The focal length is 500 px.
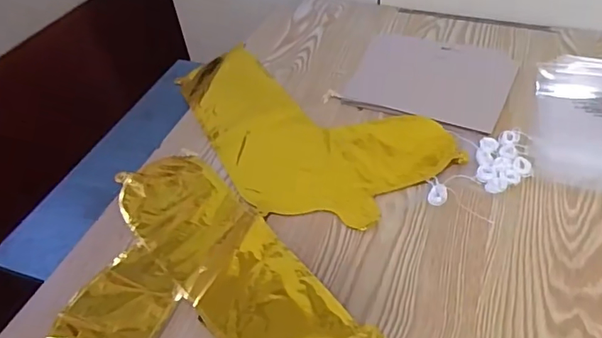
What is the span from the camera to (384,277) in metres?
0.476

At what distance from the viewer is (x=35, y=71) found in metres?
0.856

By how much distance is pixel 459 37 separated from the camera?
747mm

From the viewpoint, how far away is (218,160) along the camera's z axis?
61.1 centimetres

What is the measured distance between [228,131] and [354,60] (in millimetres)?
221

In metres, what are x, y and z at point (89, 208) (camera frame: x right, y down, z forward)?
(-0.251, 0.046, 0.615)

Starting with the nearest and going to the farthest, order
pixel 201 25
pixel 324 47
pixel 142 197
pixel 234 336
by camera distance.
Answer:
pixel 234 336
pixel 142 197
pixel 324 47
pixel 201 25

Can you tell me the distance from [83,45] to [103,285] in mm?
650

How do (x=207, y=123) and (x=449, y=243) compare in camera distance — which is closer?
(x=449, y=243)

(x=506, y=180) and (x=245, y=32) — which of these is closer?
(x=506, y=180)

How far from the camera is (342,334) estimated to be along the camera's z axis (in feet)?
1.439

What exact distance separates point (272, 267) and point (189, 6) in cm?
82.3

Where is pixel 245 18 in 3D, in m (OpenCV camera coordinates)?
(-0.136, -0.370, 1.231)

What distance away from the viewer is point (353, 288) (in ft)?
1.548

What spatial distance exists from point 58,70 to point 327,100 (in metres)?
0.529

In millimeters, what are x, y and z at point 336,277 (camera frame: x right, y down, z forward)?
(34, 103, 483)

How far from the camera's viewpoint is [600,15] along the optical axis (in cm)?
70.6

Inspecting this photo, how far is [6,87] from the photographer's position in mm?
827

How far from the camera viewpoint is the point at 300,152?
608mm

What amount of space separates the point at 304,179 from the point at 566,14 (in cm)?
48.1

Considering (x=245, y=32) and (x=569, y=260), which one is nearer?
(x=569, y=260)

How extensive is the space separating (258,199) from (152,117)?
266 mm

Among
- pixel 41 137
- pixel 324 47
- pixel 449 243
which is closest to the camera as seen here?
pixel 449 243
